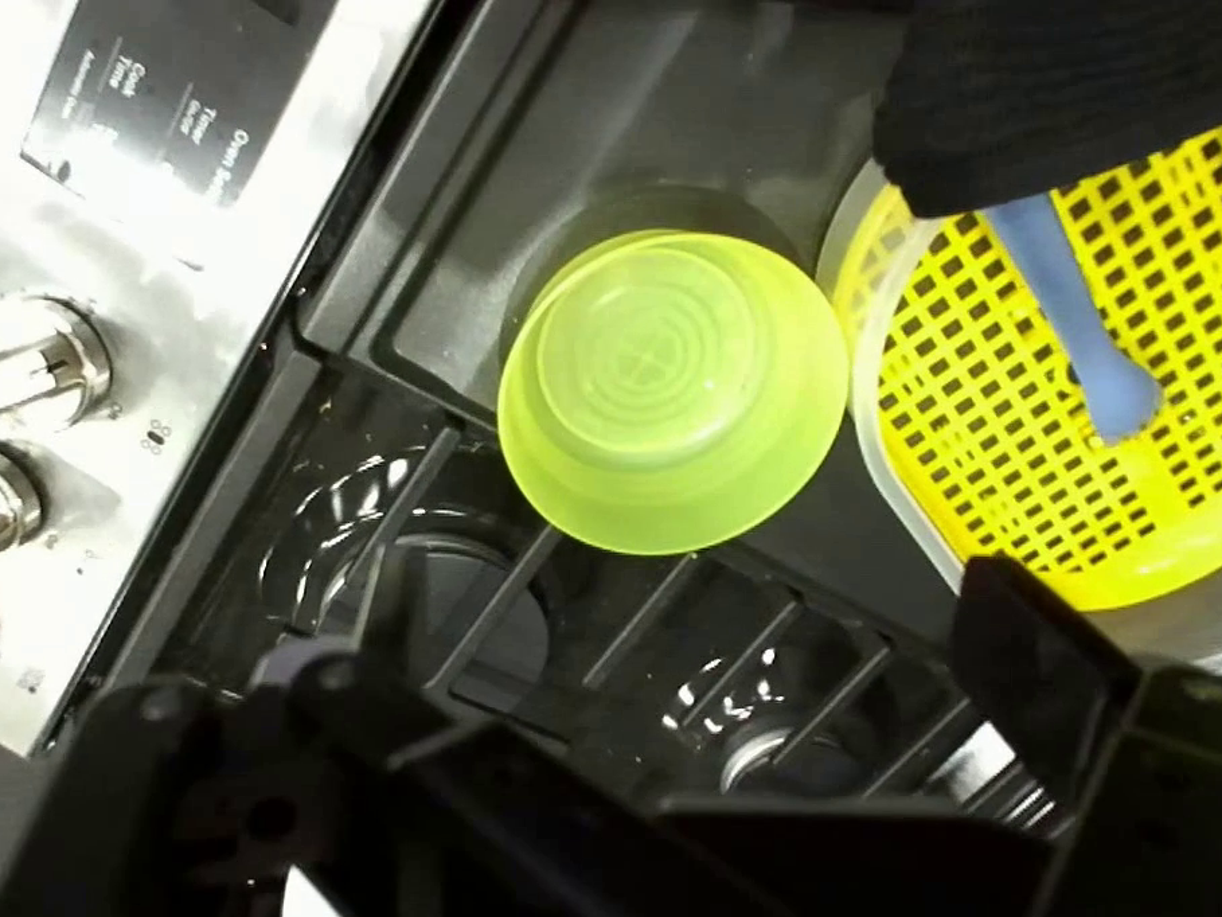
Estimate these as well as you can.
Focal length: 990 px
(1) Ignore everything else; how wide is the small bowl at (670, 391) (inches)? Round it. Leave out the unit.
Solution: 5
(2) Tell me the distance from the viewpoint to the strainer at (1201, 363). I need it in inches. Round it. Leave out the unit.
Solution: 14
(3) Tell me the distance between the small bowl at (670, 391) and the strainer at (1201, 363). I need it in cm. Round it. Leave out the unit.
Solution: 20
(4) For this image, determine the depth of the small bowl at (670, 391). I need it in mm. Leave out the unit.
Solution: 370
